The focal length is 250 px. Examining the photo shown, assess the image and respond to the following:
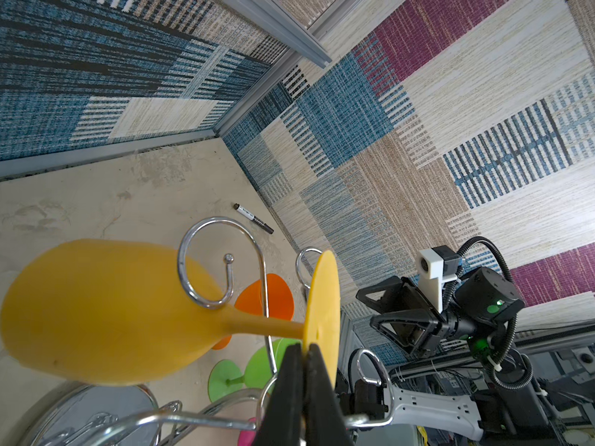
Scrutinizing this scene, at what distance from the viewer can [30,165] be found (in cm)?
38.6

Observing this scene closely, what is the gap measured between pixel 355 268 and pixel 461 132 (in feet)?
1.56

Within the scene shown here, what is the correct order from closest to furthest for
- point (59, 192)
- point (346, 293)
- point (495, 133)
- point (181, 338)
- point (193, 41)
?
point (181, 338), point (59, 192), point (193, 41), point (495, 133), point (346, 293)

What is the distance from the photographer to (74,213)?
15.52 inches

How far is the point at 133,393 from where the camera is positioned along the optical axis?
13.79 inches

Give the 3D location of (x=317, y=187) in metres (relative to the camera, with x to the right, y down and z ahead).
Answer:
(0.063, -0.106, 0.784)

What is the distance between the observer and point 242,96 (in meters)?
0.72

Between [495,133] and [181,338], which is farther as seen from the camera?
[495,133]

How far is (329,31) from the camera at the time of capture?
614 mm

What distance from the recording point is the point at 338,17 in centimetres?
58.4

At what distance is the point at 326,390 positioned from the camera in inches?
2.87

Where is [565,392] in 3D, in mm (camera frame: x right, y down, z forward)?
(666, 391, 620)

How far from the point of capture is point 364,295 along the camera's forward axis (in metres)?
0.40

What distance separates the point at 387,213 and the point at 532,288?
1.433 ft

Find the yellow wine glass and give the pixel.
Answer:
[106,309]

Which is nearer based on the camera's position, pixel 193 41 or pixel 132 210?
pixel 193 41

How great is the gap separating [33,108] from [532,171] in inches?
37.15

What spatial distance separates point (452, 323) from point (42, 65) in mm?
638
